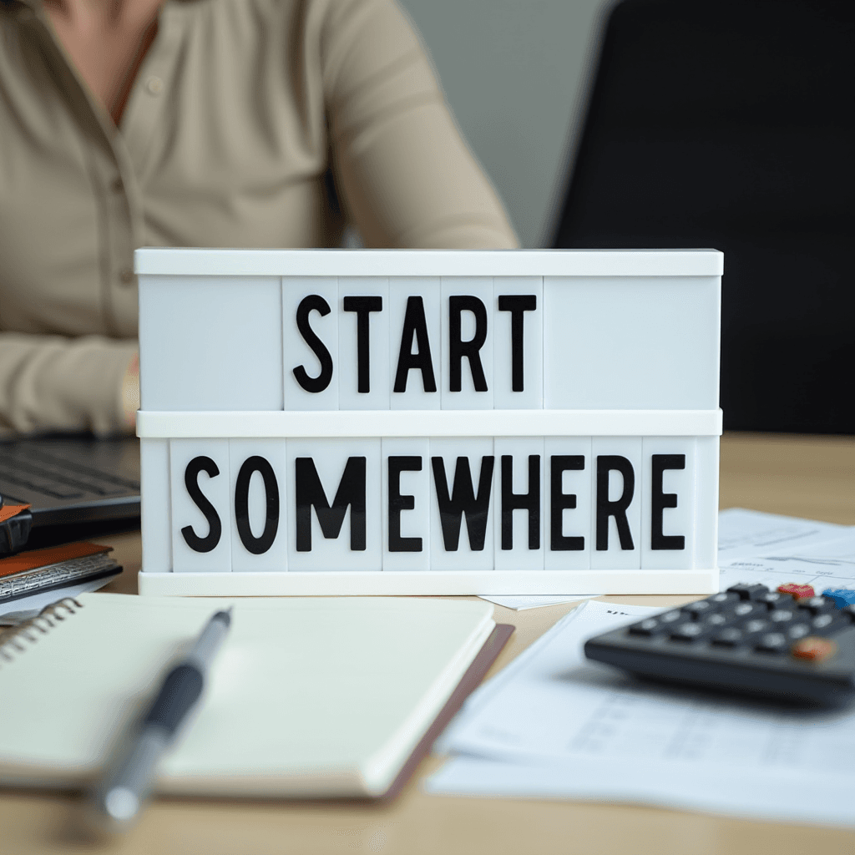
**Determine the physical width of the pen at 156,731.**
12 millimeters

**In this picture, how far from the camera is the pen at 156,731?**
465 millimeters

